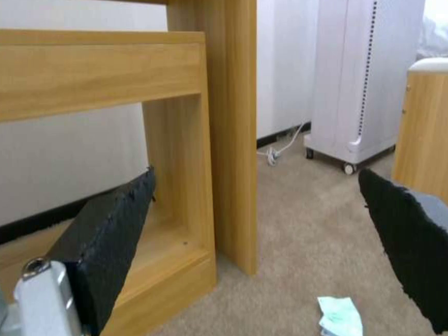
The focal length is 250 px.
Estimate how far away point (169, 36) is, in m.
0.486
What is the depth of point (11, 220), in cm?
89.9
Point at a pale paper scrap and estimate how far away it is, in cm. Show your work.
Pixel: (341, 318)
Opposite edges: (320, 320), (360, 319)
Span in pixels = √((360 - 320)² + (320 - 319)²) = 40 px
Actual span ≈ 10.0 cm
Depth = focal length × actual span / span in pixels = 250 × 10.0 / 40 = 62.5 cm
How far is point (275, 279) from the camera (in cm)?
73.6
